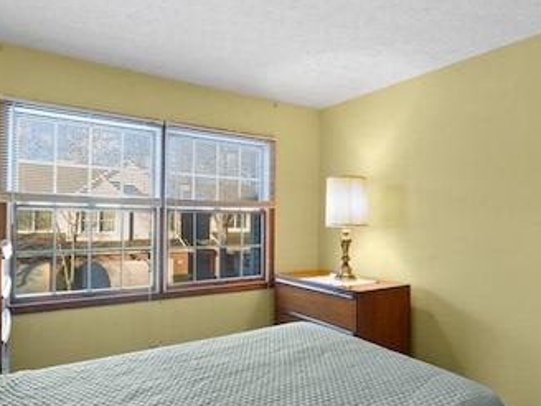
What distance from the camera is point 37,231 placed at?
10.0ft

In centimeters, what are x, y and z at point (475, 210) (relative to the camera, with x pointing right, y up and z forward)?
(137, -5, 268)

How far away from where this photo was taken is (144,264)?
3.34 metres

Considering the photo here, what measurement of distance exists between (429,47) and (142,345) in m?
2.87

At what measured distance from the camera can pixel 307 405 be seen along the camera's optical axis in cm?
147

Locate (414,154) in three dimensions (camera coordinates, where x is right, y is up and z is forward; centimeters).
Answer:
(112, 37, 316)

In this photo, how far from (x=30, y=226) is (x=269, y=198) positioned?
70.3 inches

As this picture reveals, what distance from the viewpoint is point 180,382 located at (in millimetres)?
1727

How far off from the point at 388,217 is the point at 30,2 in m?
2.64

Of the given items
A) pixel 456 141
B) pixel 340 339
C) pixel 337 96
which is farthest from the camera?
pixel 337 96

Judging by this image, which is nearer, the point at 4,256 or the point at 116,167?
the point at 4,256

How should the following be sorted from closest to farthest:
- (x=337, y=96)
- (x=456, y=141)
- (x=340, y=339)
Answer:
(x=340, y=339) → (x=456, y=141) → (x=337, y=96)

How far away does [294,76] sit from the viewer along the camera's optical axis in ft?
10.7

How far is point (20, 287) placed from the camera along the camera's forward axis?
2.98 meters

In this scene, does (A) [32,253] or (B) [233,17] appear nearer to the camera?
(B) [233,17]

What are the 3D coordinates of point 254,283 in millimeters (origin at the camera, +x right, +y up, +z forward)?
(-109, -707, 3748)

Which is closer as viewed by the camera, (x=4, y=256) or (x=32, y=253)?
(x=4, y=256)

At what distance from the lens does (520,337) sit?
238 cm

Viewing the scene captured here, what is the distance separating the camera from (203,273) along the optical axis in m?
3.61

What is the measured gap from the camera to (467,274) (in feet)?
8.90

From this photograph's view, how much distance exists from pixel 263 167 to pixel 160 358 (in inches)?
87.2

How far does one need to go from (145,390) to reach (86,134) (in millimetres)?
2074

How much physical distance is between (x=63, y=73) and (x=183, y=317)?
192 centimetres
